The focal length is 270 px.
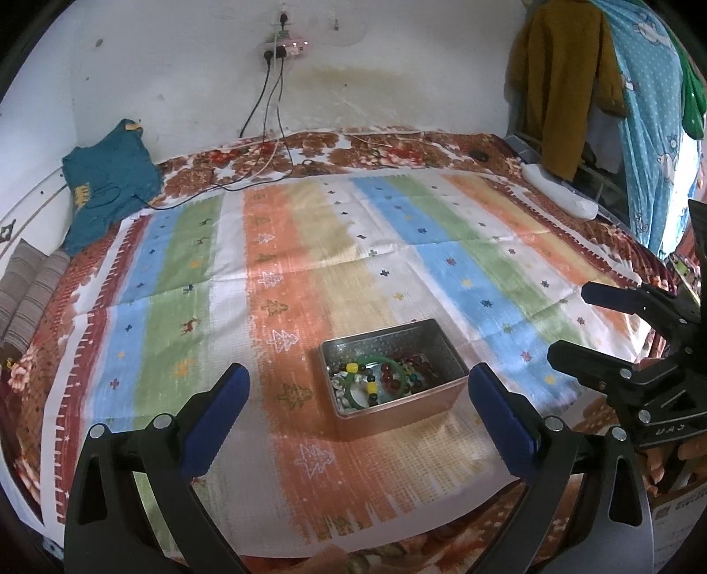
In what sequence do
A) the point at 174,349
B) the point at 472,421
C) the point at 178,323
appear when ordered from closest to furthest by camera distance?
the point at 472,421, the point at 174,349, the point at 178,323

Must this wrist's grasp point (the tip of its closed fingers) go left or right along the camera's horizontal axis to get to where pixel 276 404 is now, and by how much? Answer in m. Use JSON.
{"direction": "left", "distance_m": 0.093}

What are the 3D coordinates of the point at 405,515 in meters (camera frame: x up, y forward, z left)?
(-0.210, 0.187, -0.044)

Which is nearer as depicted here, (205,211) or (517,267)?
(517,267)

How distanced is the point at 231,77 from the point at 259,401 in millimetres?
1102

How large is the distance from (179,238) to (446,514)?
27.02 inches

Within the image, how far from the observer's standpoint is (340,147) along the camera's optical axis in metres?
0.92

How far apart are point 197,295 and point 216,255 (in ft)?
0.38

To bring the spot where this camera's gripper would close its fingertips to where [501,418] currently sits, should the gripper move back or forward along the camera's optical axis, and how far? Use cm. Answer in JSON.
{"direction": "back", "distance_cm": 5.2}

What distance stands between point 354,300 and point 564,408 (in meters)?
0.36

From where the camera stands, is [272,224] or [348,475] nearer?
[348,475]

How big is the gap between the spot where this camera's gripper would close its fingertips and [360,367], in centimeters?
19.6

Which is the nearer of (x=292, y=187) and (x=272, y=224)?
(x=272, y=224)

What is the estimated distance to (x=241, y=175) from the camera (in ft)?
2.50

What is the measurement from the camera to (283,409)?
0.28 metres

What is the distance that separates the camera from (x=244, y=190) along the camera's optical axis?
68.7cm

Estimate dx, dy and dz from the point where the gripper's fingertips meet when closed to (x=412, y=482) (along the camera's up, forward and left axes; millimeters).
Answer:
(-154, 85, -53)

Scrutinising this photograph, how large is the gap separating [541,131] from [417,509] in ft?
4.77

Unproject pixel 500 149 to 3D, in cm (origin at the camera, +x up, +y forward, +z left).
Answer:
(67.2, 102.9, -67.0)

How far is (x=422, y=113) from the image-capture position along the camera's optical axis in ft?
3.39

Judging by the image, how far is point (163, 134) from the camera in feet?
2.47

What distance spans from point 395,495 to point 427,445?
2.61 inches

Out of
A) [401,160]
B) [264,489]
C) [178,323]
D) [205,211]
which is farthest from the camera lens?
[401,160]

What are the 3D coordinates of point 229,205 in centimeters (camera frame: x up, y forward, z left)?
(22.2, 62.3, 33.2)

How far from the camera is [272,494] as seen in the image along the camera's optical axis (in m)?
0.20

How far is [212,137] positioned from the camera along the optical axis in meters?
0.85

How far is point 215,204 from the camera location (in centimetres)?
62.9
